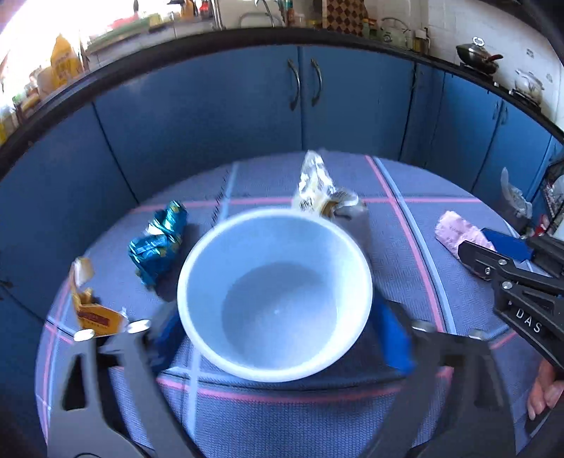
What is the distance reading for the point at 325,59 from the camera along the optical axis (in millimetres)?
372

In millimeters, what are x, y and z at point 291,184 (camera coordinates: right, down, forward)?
(10, -42, 215)

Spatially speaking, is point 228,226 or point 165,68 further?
point 165,68

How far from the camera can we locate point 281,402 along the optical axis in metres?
0.091

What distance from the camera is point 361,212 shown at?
116 millimetres

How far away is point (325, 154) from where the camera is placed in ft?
0.821

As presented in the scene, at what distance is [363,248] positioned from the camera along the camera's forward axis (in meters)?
0.146

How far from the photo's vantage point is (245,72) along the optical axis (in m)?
0.293

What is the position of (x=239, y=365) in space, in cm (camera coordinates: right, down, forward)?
(-1.6, 5.2, 6.9)

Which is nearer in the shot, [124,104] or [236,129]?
[124,104]

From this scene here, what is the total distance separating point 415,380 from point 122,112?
0.366 metres

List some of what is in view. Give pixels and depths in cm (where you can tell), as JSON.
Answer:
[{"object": "torn yellow packet", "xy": [92, 310]}, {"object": "crumpled blue wrapper", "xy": [159, 243], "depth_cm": 13.9}, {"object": "clear printed bag", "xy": [317, 186]}, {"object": "blue checked tablecloth", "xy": [317, 416]}, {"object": "white bowl", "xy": [275, 296], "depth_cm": 12.9}]

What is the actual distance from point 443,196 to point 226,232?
0.229 metres

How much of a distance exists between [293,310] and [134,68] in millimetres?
337

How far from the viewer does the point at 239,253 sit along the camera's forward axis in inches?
4.80

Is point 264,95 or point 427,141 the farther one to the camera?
point 427,141

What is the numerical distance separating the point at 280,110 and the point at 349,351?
41.3 centimetres

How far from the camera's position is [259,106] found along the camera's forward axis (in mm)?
353
